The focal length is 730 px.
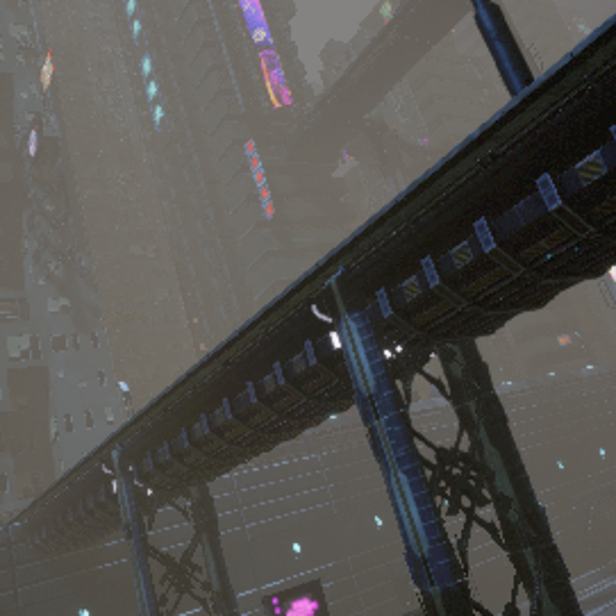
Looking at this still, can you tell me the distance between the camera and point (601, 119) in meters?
9.83

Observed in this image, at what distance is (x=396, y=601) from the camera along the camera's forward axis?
145ft

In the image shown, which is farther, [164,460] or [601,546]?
[601,546]

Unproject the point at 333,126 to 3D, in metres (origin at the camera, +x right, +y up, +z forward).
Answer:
(2.28, 17.22, 66.69)

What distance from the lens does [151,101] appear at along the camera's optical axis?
77.1m

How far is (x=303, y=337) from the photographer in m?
15.9

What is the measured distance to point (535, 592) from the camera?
45.7ft

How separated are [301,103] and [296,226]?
12.9m

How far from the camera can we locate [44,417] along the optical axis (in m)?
54.5

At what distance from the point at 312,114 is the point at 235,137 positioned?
8.04 meters

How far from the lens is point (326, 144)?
69.5 meters

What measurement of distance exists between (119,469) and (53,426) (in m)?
30.8

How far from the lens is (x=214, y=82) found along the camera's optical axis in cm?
7055

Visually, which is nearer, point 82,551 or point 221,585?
point 221,585

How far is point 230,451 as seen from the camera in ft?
66.6

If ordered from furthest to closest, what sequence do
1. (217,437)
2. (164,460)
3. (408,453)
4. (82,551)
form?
(82,551) → (164,460) → (217,437) → (408,453)

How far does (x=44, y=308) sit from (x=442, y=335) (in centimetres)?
4621

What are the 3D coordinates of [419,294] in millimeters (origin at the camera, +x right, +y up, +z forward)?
(1970, 303, 13021)

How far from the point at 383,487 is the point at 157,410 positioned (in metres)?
27.7

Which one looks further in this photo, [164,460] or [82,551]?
[82,551]

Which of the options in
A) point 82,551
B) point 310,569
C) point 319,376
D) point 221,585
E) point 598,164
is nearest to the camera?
point 598,164

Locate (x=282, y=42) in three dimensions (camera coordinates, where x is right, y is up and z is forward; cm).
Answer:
(-276, 2900, 7635)

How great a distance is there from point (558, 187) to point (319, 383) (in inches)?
289
